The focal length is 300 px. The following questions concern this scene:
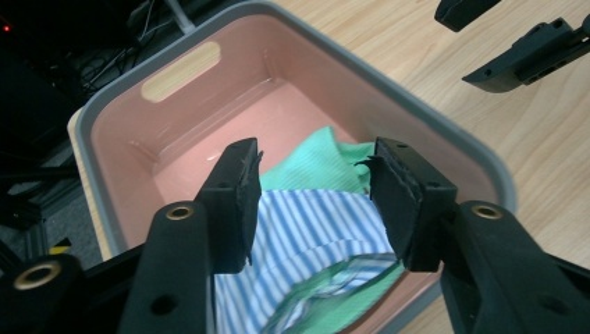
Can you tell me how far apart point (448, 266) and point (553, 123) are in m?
0.248

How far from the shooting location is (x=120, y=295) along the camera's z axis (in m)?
0.063

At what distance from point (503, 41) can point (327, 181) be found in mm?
235

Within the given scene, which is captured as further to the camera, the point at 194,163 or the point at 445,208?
the point at 194,163

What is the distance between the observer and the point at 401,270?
203 millimetres

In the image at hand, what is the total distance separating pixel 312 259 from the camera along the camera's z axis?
0.640 feet

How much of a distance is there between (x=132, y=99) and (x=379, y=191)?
245 millimetres

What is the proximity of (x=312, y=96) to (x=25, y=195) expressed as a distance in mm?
1462

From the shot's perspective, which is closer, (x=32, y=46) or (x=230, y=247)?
(x=230, y=247)

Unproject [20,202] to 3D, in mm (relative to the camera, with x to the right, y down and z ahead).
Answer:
(-1067, 141, 1166)

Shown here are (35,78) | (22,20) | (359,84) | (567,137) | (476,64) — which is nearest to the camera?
(359,84)

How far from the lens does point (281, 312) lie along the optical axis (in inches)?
7.49

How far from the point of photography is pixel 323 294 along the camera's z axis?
19.5cm

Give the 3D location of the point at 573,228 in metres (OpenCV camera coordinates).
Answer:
(0.191, 0.043, 0.204)

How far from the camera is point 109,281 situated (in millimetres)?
65

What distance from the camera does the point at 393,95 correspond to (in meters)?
0.189

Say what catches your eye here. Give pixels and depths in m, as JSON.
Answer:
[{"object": "striped cloth", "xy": [313, 237], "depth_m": 0.212}, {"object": "bin wall", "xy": [210, 139], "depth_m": 0.309}, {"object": "green cloth", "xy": [323, 163], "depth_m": 0.235}]

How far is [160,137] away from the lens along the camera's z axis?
0.994 ft
